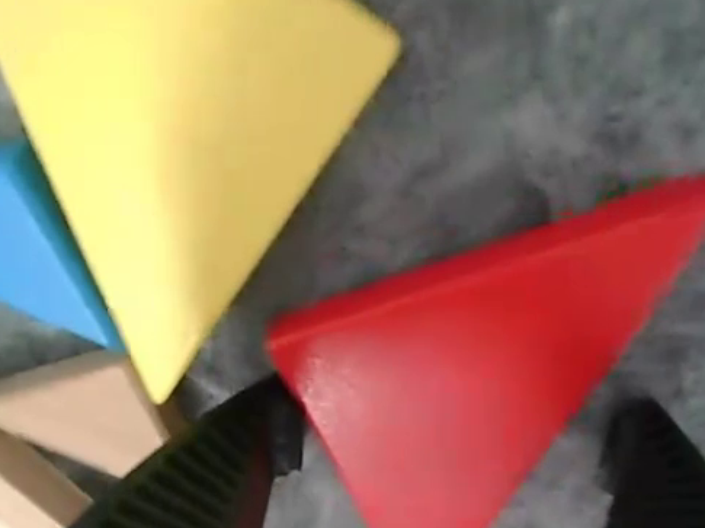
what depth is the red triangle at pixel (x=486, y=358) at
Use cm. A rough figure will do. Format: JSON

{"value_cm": 11}

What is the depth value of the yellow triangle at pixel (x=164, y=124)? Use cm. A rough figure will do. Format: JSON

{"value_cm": 9}

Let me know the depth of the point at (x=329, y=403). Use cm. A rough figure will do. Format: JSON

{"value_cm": 11}

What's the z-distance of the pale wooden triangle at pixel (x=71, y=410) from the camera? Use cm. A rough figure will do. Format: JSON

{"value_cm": 12}

